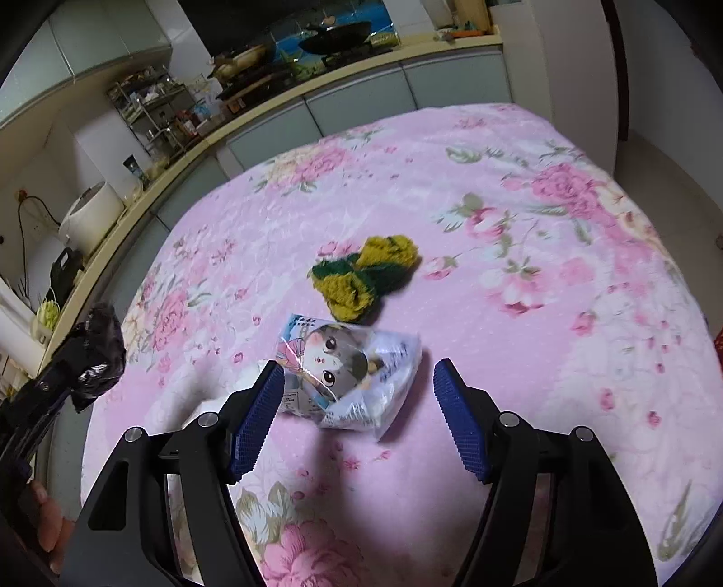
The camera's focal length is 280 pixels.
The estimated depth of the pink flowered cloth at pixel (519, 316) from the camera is 12.9 centimeters.
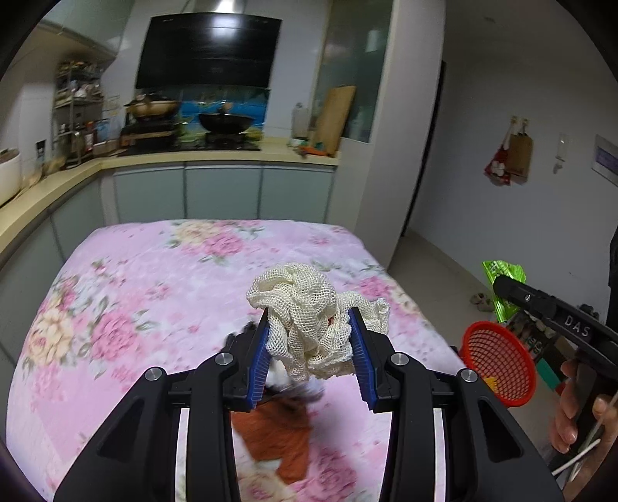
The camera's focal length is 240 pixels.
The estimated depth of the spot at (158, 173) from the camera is 86.1 centimeters.
